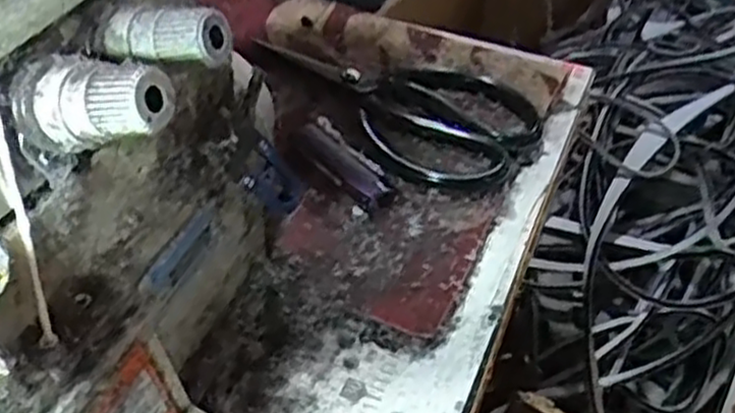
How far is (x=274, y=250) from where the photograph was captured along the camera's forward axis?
425 millimetres

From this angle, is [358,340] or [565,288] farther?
[565,288]

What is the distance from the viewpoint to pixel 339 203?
1.479 feet

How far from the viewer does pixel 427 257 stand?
425 millimetres

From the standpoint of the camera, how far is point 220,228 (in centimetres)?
35.3

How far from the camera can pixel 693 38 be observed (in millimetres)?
813

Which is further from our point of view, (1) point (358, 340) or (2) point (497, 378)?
(2) point (497, 378)

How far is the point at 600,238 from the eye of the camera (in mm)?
707

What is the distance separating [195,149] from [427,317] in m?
0.15

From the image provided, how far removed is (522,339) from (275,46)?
36.0 cm

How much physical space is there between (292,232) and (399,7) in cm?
66.5

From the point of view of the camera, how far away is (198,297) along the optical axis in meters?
0.35

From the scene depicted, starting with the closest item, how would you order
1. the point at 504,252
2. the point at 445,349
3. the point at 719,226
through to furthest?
the point at 445,349, the point at 504,252, the point at 719,226

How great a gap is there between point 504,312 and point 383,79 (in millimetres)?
200

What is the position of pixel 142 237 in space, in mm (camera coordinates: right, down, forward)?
(-84, 12, 293)

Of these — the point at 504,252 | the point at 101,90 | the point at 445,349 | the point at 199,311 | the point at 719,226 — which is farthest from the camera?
the point at 719,226

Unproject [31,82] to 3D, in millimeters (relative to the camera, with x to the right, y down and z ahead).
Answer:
(-92, -34, 214)

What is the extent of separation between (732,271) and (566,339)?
0.536 feet

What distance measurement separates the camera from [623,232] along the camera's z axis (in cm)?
70.7

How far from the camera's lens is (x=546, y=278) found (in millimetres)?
716

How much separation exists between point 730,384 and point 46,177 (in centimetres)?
62.8

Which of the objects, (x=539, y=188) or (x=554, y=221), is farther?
(x=554, y=221)

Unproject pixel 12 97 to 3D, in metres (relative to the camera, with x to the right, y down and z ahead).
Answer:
(-0.097, -0.030, 0.215)
